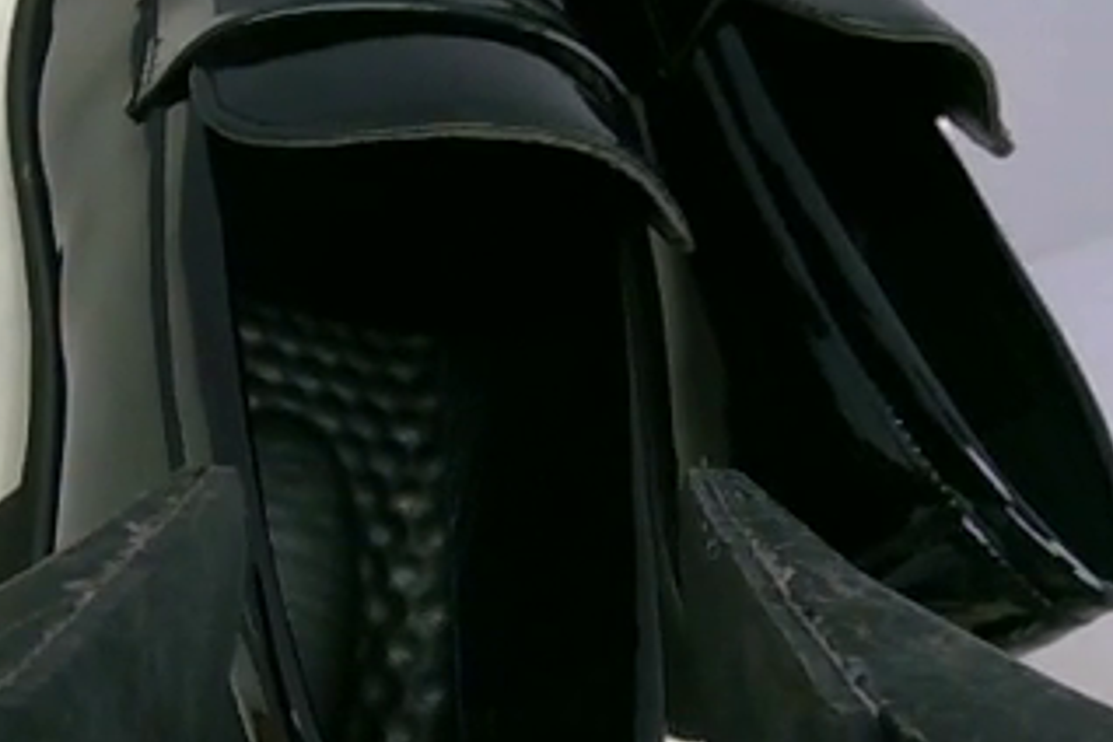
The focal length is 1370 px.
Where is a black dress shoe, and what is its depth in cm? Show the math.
Pixel: (243, 162)
Endpoints: (33, 332), (659, 353)
Apparent span = sqrt((659 - 33)^2 + (353 - 332)^2) = 626 px
Actual span ≈ 10.1 cm
Distance = focal length * actual span / apparent span = 1370 * 10.1 / 626 = 22.1 cm
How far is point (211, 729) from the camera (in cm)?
13.4
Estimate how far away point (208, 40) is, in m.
0.200
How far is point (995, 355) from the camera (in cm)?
26.3
